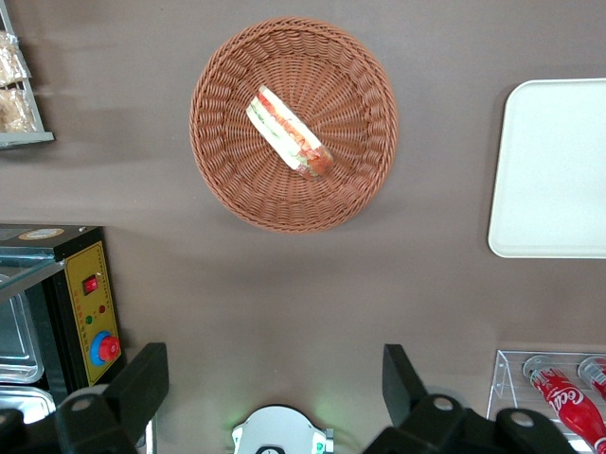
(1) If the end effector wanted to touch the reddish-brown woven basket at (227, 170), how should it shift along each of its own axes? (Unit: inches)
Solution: 4.2 inches to the left; 3.1 inches up; 16.7 inches forward.
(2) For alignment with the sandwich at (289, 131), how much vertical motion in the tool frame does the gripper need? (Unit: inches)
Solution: 5.0 inches up.
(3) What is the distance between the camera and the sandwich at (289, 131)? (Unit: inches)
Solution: 18.4 inches.
